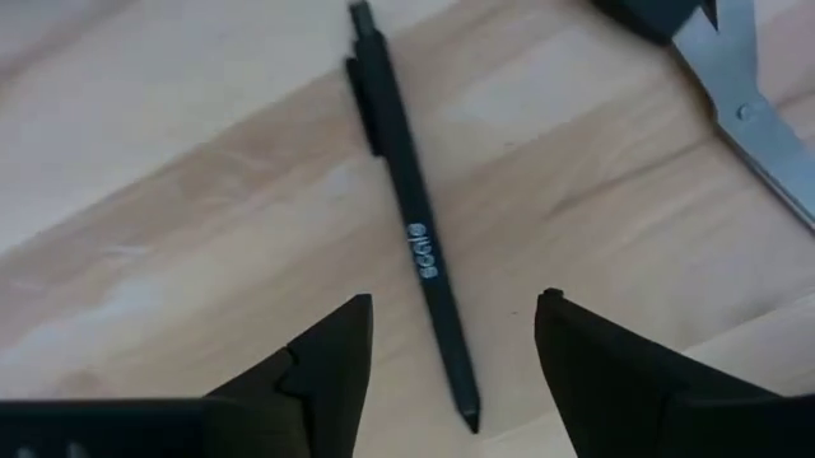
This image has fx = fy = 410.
- If the gripper were directly over the scissors seen at (x=706, y=26) but should be over the black pen seen at (x=369, y=68), which way should it shift to correct the error, right or left?
1) right
2) left
- 2) left
- Going left to right through the image, is the black pen seen at (x=369, y=68) the first of the scissors seen at (x=706, y=26) and the black pen seen at (x=369, y=68) you would count?
1) yes
2) no
- 1) yes
